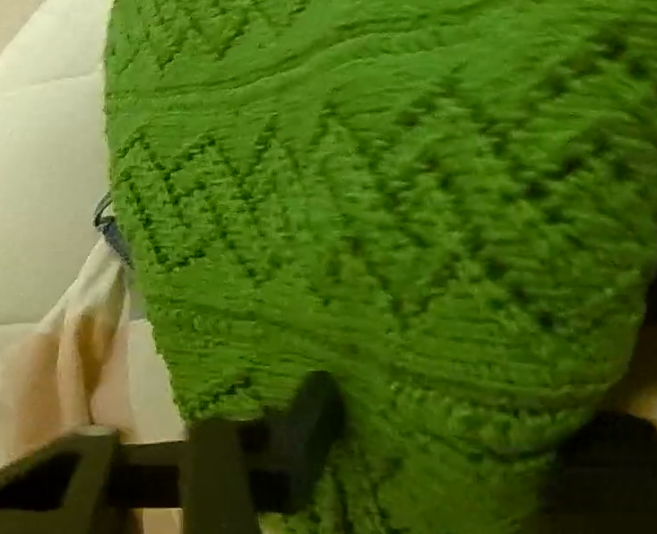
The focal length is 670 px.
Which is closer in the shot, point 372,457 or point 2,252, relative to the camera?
point 372,457

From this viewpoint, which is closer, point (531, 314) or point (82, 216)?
point (531, 314)

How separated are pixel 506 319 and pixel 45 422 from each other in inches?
8.51

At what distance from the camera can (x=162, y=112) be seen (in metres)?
0.226

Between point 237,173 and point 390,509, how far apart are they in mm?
99

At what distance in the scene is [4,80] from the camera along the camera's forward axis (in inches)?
17.61

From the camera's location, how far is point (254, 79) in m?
0.184

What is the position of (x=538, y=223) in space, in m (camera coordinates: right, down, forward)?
(0.035, -0.007, 0.108)

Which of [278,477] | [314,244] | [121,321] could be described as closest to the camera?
[278,477]

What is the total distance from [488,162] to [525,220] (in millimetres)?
13

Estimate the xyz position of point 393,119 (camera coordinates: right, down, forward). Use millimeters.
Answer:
(13, -30, 134)

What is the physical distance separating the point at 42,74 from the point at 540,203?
1.407 ft

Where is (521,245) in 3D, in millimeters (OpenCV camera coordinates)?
(32, -4, 110)

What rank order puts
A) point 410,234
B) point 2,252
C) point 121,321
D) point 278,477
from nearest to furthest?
point 278,477 < point 410,234 < point 121,321 < point 2,252

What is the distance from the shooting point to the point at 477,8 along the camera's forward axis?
12.5 centimetres

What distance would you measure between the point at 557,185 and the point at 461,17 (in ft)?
0.143

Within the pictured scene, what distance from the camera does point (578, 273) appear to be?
0.106m

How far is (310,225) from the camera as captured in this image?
0.497 feet

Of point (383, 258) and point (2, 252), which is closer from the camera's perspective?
point (383, 258)

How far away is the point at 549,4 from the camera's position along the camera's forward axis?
0.366ft

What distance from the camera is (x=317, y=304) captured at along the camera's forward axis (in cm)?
14.8

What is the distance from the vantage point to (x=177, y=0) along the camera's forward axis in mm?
233

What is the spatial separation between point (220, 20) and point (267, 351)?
110mm
